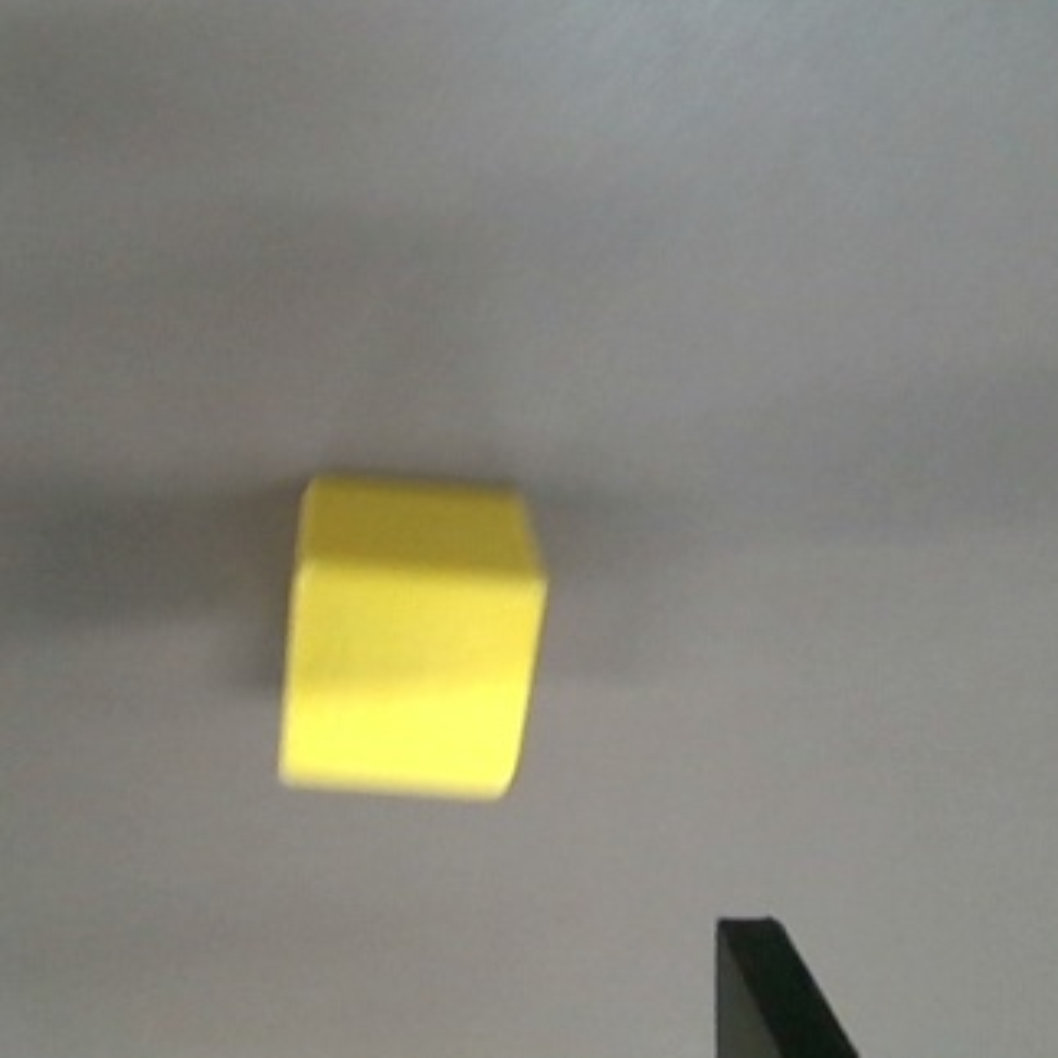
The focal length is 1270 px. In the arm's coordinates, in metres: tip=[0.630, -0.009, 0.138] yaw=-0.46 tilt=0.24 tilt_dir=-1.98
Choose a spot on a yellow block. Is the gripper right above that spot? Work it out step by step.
Yellow block: at (414, 607)
Spot straight below the gripper: (361, 620)
Error right in the image ≈ 0.011 m
Error up in the image ≈ 0.003 m
Image right, in the arm's axes = (cos(yaw), sin(yaw)) = (cos(-0.46), sin(-0.46)) = (0.896, -0.444)
Image up, in the arm's axes = (-sin(yaw), cos(yaw)) = (0.444, 0.896)
Move = error right × image right + error up × image up = 0.011 × (0.896, -0.444) + 0.003 × (0.444, 0.896) = (0.011, -0.002) m
Goal = tip + move = (0.630, -0.009) + (0.011, -0.002) = (0.641, -0.011) m
Distance to move = √(0.011² + (-0.002)²) = 0.011 m
Lined up (within 0.02 m)? 0.011 < 0.02, so yes
